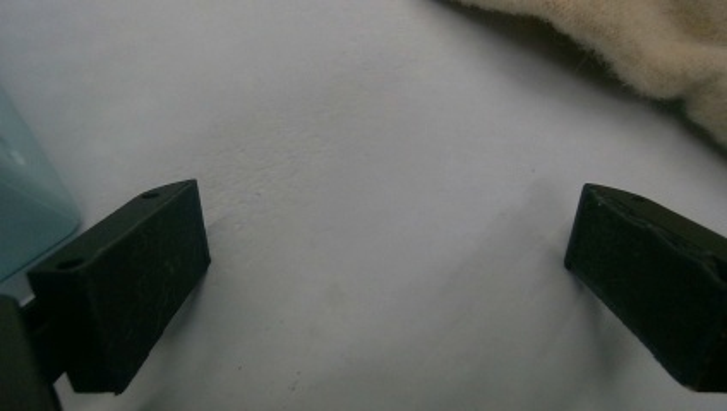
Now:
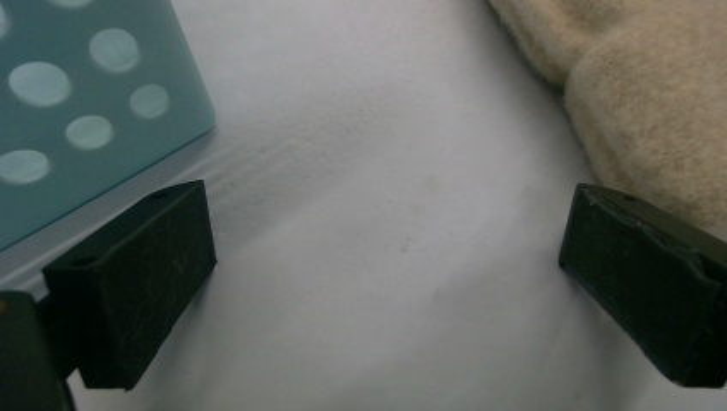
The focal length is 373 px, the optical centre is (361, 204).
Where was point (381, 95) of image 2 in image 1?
[286, 170]
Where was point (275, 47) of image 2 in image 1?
[166, 109]
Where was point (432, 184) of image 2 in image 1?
[337, 292]
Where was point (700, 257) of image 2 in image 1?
on the gripper
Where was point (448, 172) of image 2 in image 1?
[356, 274]
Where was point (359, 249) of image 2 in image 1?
[242, 386]
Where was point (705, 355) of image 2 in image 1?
on the gripper
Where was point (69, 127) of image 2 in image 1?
out of view
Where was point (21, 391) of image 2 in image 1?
on the gripper
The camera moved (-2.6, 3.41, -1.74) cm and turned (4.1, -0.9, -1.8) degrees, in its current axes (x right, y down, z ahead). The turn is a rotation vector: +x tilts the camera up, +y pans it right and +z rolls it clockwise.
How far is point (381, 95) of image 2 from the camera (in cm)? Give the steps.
Match in image 1: (286, 170)
Lens distortion: small
Corrected for the turn = (286, 170) rotated by (-4.1, 0.9, 1.8) degrees = (293, 195)
Disparity in y = 195 − 95 = 100 px
Pixels from centre = 195 − 204 = -9 px
Depth = (focal length × move down − pixels from centre × move ahead) / disparity = (373 × 3.41 − (-9) × (-1.74)) / 100 = (1271.93 − 15.66) / 100 = 1256.27 / 100 = 12.6 cm
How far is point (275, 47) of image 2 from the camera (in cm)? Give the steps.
Match in image 1: (166, 109)
Lens distortion: small
Corrected for the turn = (166, 109) rotated by (-4.1, 0.9, 1.8) degrees = (179, 132)
Disparity in x = 179 − 275 = -96 px
Pixels from centre = 179 − 361 = -182 px
Depth = (focal length × move right − pixels from centre × move ahead) / disparity = (373 × (-2.6) − (-182) × (-1.74)) / (-96) = (-969.8 − 316.68) / (-96) = -1286.48 / (-96) = 13.4 cm
